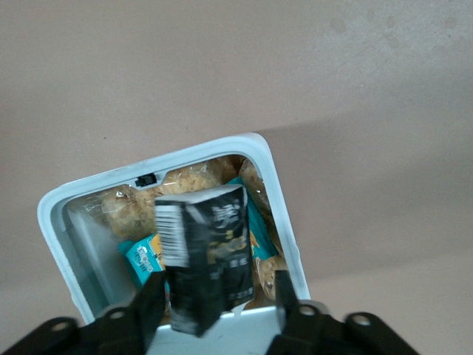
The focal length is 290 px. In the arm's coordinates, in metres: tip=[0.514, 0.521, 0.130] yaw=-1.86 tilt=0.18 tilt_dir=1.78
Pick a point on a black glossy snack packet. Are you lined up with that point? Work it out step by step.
Black glossy snack packet: pixel (205, 259)
Going straight down, the gripper lands at: (219, 282)
Gap right in the picture ≈ -0.003 m
Gap up in the picture ≈ 0.023 m
Picture right, in the arm's axes = (cos(yaw), sin(yaw)) = (cos(-1.86), sin(-1.86)) = (-0.285, -0.958)
Picture up, in the arm's axes = (-sin(yaw), cos(yaw)) = (0.958, -0.285)
Move = gap right · picture right + gap up · picture up = -0.003 · (-0.285, -0.958) + 0.023 · (0.958, -0.285) = (0.023, -0.004) m
New position = tip + move = (0.514, 0.521) + (0.023, -0.004) = (0.537, 0.517) m
Distance to move = √(0.023² + (-0.004)²) = 0.023 m
Lined up (within 0.02 m)? 0.023 ≥ 0.02, so no
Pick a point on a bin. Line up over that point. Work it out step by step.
Bin: pixel (53, 222)
Going straight down, the gripper lands at: (219, 282)
Gap right in the picture ≈ -0.103 m
Gap up in the picture ≈ 0.031 m
Picture right, in the arm's axes = (cos(yaw), sin(yaw)) = (cos(-1.86), sin(-1.86)) = (-0.285, -0.958)
Picture up, in the arm's axes = (-sin(yaw), cos(yaw)) = (0.958, -0.285)
Move = gap right · picture right + gap up · picture up = -0.103 · (-0.285, -0.958) + 0.031 · (0.958, -0.285) = (0.059, 0.090) m
New position = tip + move = (0.514, 0.521) + (0.059, 0.090) = (0.573, 0.611) m
Distance to move = √(0.059² + 0.090²) = 0.108 m
Lined up before moving (within 0.02 m)? 0.108 ≥ 0.02, so no
